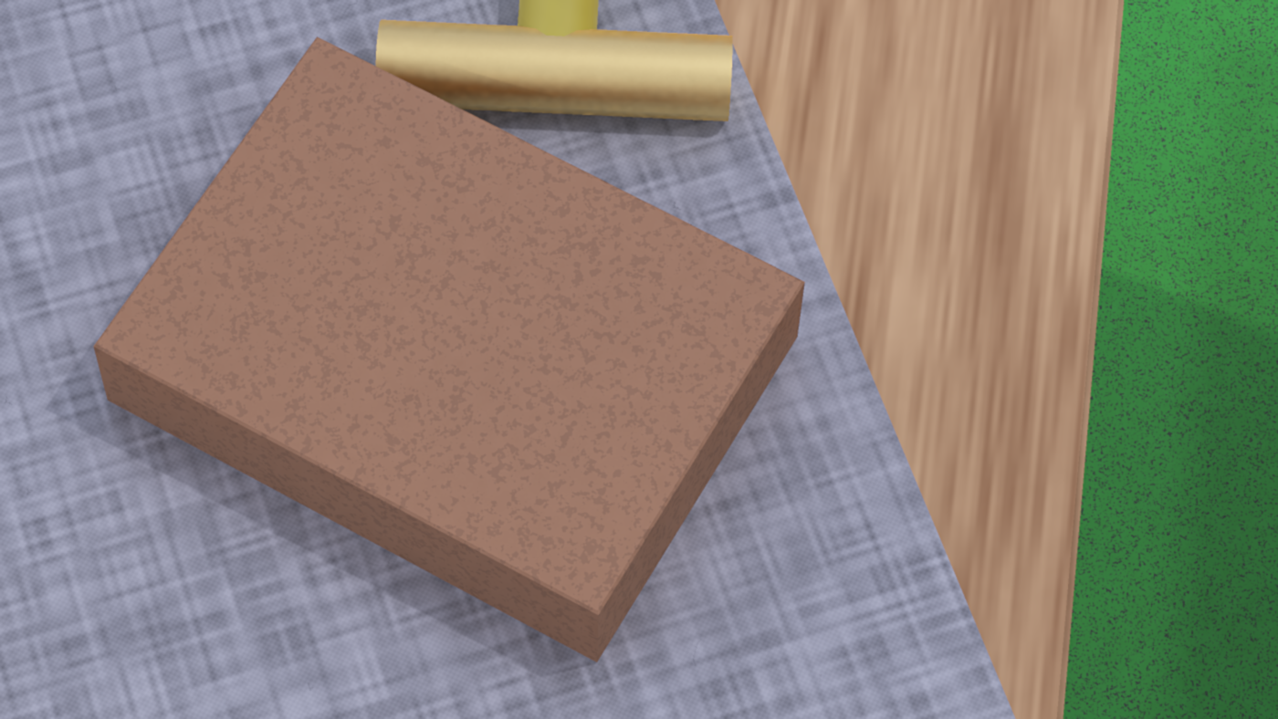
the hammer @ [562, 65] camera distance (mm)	1067
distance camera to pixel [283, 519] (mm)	1023
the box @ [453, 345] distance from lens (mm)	1008
